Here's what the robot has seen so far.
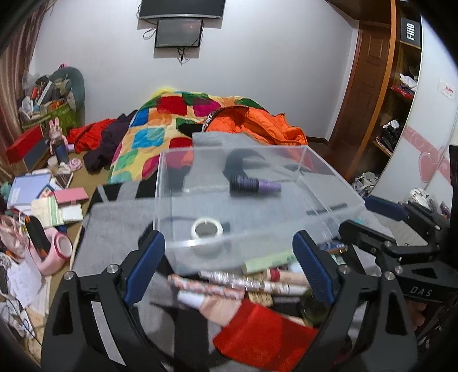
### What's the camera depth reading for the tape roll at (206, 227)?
approx. 8.1 inches

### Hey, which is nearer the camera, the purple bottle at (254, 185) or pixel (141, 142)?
the purple bottle at (254, 185)

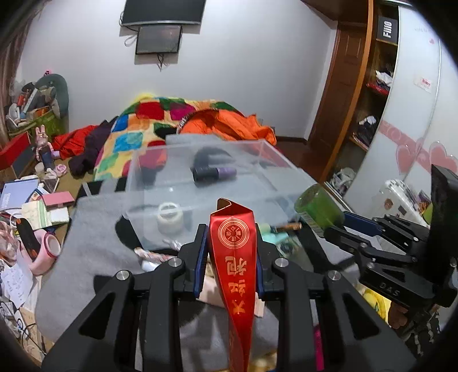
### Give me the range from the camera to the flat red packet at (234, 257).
approx. 3.5 inches

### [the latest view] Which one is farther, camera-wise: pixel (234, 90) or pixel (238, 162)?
pixel (234, 90)

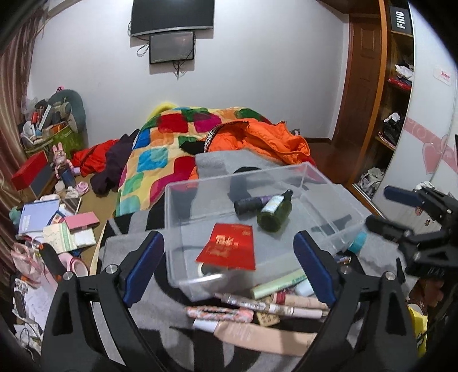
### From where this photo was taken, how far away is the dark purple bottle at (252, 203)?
approx. 11.5 inches

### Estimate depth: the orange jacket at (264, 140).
approx. 21.3 inches

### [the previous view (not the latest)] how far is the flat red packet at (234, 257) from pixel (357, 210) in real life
approx. 59.7 inches

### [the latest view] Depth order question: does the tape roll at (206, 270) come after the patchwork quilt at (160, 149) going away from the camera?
no

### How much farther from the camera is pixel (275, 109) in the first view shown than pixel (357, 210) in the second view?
27.9 inches

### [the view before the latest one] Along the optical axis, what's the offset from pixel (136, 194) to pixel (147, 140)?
approx. 17.0 inches

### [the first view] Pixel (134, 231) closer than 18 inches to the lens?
yes

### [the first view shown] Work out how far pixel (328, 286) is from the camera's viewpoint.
approx. 2.4 inches

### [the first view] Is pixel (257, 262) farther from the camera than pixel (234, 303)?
yes

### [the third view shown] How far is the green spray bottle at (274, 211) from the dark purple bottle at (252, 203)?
approx. 1.8 inches

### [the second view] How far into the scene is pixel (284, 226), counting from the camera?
approx. 9.8 inches

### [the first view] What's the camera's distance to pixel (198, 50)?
approx. 49.1 inches

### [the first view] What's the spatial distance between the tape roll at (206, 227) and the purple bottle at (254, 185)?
approx. 4.5 inches

